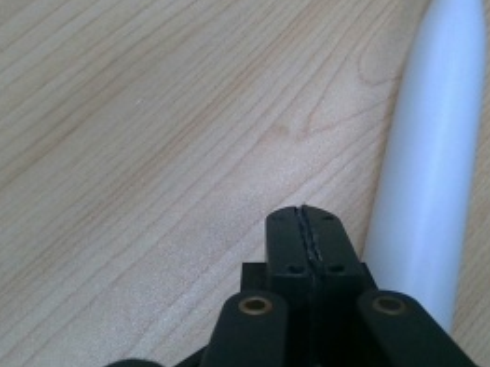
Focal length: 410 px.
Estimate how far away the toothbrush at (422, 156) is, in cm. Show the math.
True size: about 2.5 cm
Endpoints: (386, 151), (473, 164)
Size in pixels = sqrt((473 - 386)^2 + (164 - 151)^2) = 88 px
Depth = focal length * true size / size in pixels = 410 * 2.5 / 88 = 11.6 cm
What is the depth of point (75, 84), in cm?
14.2
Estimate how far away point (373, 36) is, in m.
0.147
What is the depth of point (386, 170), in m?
0.124
